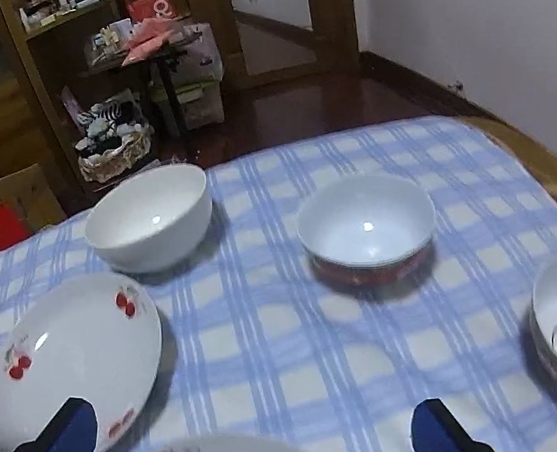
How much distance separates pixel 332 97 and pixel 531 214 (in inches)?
62.93

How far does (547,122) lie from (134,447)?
140.7 centimetres

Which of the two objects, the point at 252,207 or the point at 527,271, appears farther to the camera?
the point at 252,207

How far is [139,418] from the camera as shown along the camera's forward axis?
0.789ft

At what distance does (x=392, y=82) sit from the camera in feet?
6.173

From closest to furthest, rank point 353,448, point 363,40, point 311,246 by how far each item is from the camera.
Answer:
point 353,448
point 311,246
point 363,40

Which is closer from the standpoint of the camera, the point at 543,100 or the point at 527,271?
the point at 527,271

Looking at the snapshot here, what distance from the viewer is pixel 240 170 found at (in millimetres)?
463

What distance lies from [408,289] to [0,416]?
14.42 inches

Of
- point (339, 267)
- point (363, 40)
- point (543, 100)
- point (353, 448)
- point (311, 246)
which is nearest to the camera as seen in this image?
point (353, 448)

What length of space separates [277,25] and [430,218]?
217.4 centimetres

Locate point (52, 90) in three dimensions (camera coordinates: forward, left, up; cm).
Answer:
(115.5, 78.3, 52.2)

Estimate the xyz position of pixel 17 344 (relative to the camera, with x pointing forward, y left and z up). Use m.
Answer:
(0.299, 0.253, -0.105)

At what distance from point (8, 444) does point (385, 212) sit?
378 millimetres

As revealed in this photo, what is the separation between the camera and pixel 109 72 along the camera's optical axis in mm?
1190

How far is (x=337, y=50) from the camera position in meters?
1.991

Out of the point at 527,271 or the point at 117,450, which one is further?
the point at 527,271

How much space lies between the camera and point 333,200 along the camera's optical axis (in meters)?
0.338

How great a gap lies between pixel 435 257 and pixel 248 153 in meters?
1.199

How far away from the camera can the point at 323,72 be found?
2062mm

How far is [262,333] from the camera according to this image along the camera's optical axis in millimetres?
282

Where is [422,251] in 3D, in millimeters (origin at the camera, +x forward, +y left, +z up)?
(268, -105, -15)

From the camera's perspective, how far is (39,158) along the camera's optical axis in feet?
4.052
